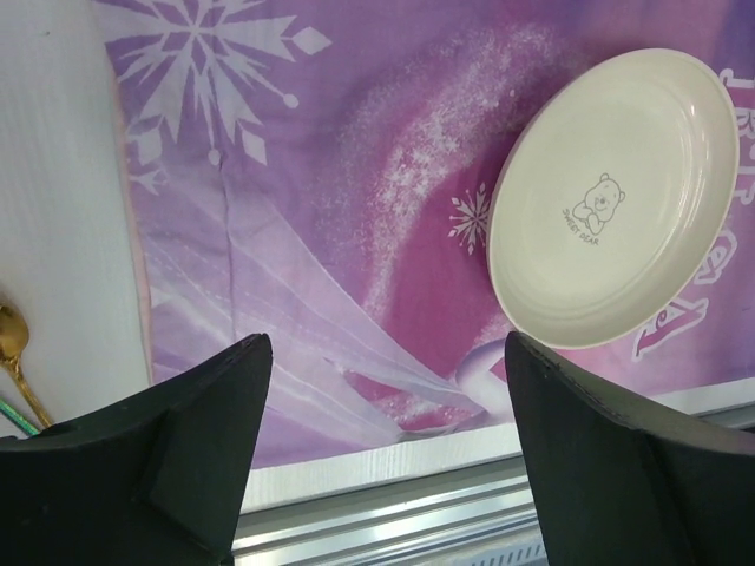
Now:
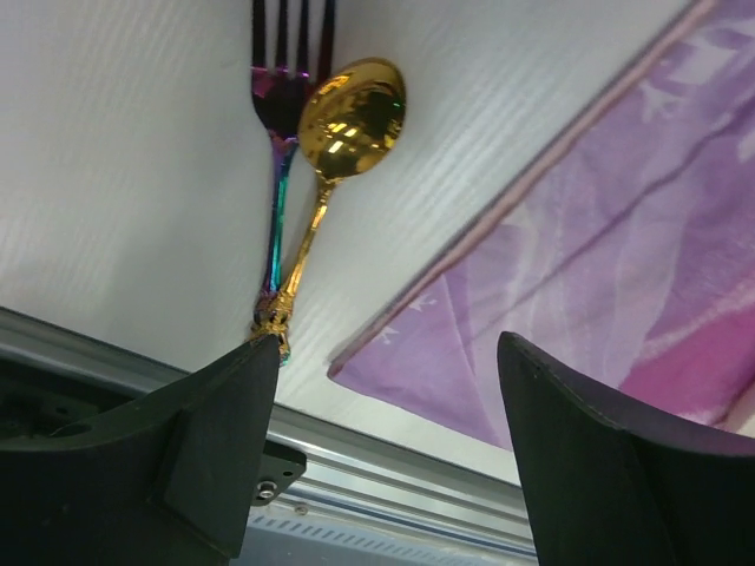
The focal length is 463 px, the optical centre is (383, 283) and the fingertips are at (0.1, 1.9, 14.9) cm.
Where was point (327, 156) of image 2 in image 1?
out of view
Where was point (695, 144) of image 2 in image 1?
[213, 179]
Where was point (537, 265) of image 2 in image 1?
[210, 314]
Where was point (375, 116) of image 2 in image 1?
out of view
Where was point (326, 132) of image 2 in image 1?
out of view
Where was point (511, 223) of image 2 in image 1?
[157, 303]
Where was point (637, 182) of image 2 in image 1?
[215, 221]
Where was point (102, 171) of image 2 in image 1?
out of view
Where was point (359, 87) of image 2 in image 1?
out of view
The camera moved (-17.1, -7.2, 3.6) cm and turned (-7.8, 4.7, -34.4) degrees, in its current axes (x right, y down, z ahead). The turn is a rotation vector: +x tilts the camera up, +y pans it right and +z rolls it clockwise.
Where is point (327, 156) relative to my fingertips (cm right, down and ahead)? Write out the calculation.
Same point in image 1: out of view, so can't triangulate
Depth by eye: about 16.6 cm
Right of the camera = (x - centre x) * depth / focal length = (327 - 383) * 16.6 / 463 = -2.0 cm
Down from the camera = (y - centre y) * depth / focal length = (156 - 283) * 16.6 / 463 = -4.6 cm
From the fingertips = (right, down, depth) - fingertips = (-2.0, -4.6, 16.6) - (0.1, 1.9, 14.9) = (-2.1, -6.5, 1.7) cm
Between the fingers? no
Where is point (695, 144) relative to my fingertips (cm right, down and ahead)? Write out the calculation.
Same point in image 1: (213, 179)
Lens distortion: small
With the camera's turn undone = (213, 179) rotated by (7.8, -4.7, 34.4) degrees = (277, 12)
Disparity in x = 277 - 695 = -418 px
Pixels from centre = 277 - 383 = -106 px
Depth = (focal length * move right - pixels from centre * move ahead) / disparity = (463 * (-17.1) - (-106) * 3.6) / (-418) = (-7917.3 - (-381.6)) / (-418) = -7535.7 / (-418) = 18.0 cm
Right of the camera: about 12.3 cm
Down from the camera: about -5.5 cm
From the fingertips = (right, down, depth) - fingertips = (12.3, -5.5, 18.0) - (0.1, 1.9, 14.9) = (12.2, -7.4, 3.1) cm
Between the fingers? no
